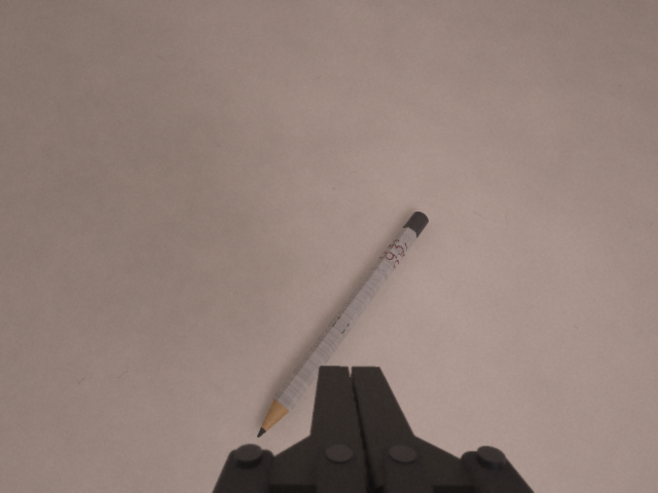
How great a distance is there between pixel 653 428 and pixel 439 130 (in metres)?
0.19

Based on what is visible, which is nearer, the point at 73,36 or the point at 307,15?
the point at 73,36

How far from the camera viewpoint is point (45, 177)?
204 millimetres

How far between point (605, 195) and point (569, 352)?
0.11 m

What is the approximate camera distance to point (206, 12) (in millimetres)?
277

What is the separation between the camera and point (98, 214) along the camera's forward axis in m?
0.20

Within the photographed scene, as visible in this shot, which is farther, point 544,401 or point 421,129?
point 421,129

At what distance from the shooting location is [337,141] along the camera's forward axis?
0.801 ft

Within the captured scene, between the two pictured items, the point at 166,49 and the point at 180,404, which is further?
the point at 166,49

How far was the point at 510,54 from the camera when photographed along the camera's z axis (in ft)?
1.01

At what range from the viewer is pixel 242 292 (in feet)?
0.63

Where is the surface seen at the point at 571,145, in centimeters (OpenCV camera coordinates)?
(16.2, -6.8, 27.4)

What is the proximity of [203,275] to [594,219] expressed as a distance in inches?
9.03

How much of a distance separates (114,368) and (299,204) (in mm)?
115

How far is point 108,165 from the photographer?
0.21 meters

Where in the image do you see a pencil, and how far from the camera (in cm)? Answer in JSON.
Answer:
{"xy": [342, 323], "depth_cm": 18.5}

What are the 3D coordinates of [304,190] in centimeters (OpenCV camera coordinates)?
(-1.3, -3.1, 22.5)

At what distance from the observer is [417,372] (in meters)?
0.19
